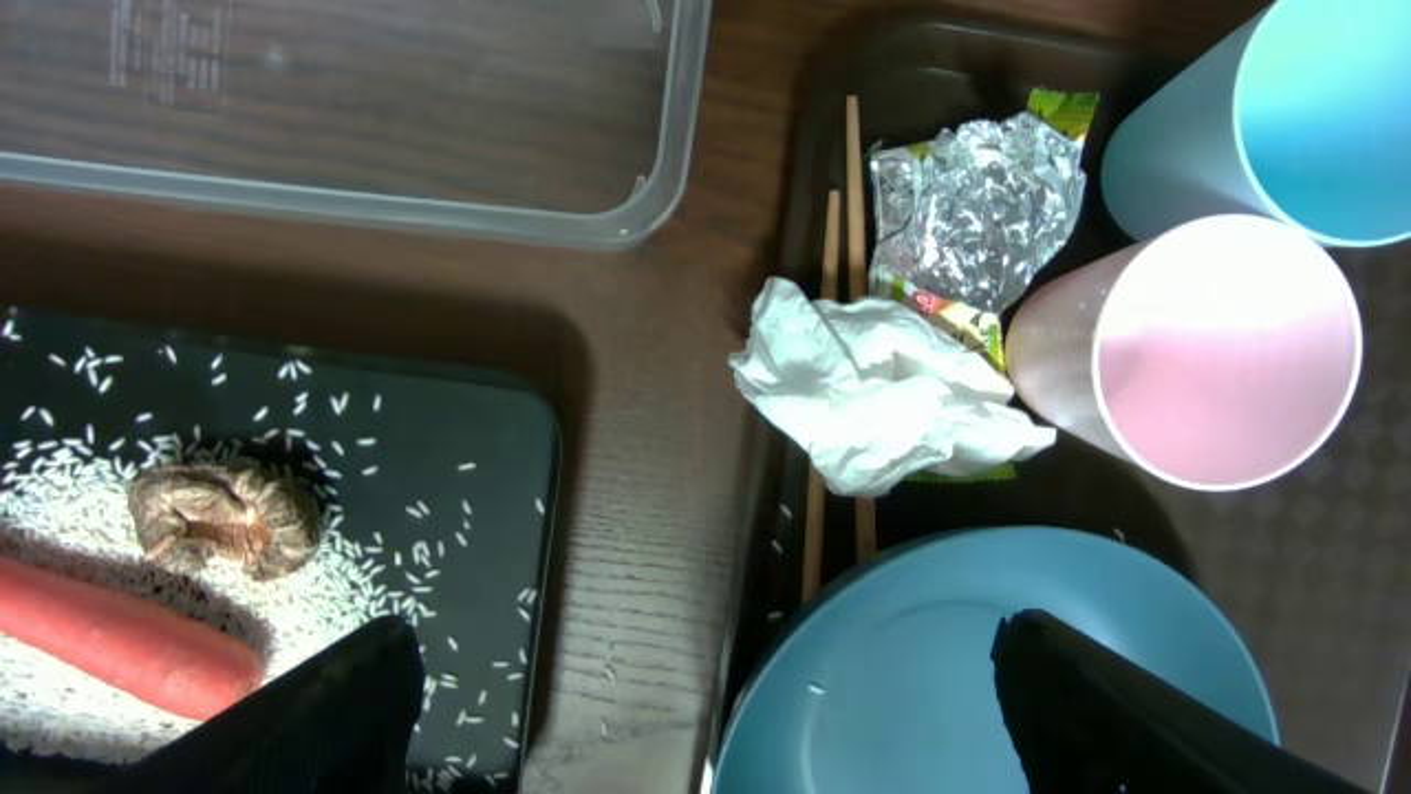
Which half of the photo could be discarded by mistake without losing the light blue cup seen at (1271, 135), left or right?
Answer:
left
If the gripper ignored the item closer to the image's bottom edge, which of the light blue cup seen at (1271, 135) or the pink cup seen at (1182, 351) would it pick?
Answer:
the light blue cup
